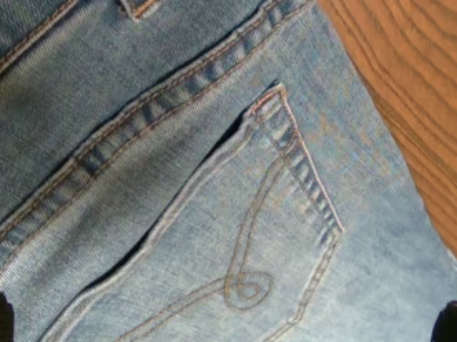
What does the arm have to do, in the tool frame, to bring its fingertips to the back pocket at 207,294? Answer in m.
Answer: Left: 0.008 m, then down: 0.083 m, then forward: 0.096 m
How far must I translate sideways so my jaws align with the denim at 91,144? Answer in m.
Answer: Left: 0.046 m
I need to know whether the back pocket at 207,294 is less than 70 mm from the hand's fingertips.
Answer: No
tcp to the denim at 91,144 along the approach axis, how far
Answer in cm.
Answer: 7.3 cm
